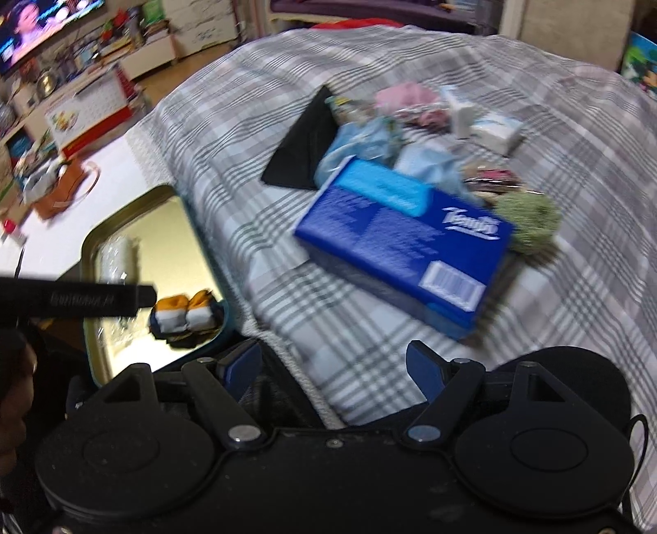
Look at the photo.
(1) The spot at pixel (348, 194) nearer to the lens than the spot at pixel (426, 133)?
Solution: yes
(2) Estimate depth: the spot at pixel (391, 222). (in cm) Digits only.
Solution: 22.2
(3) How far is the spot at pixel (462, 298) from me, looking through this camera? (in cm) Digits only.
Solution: 19.1
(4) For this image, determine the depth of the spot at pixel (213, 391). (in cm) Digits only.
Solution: 7.2
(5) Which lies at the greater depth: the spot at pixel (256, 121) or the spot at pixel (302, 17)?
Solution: spot at pixel (302, 17)
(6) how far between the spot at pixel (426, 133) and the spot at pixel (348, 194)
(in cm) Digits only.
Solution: 20.3
